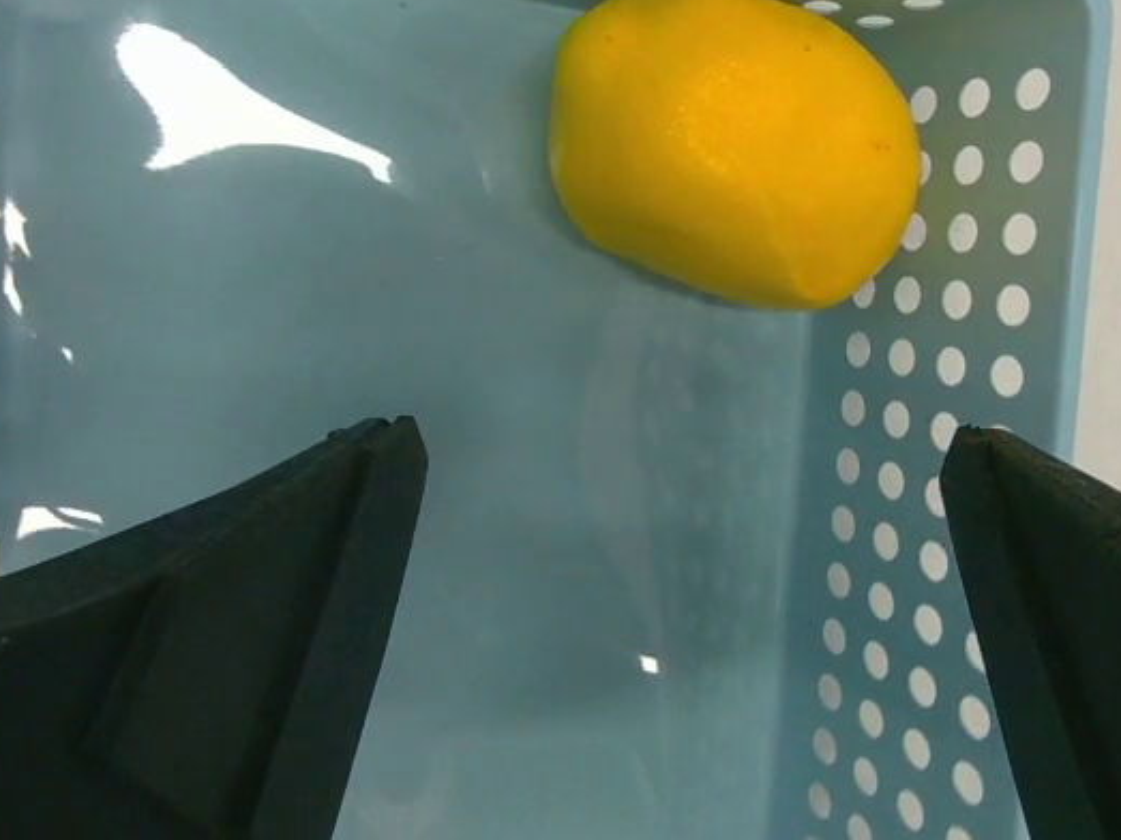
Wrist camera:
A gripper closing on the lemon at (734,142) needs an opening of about 75 mm.
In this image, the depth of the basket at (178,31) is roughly 176 mm.
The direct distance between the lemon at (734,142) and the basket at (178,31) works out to 109 mm.
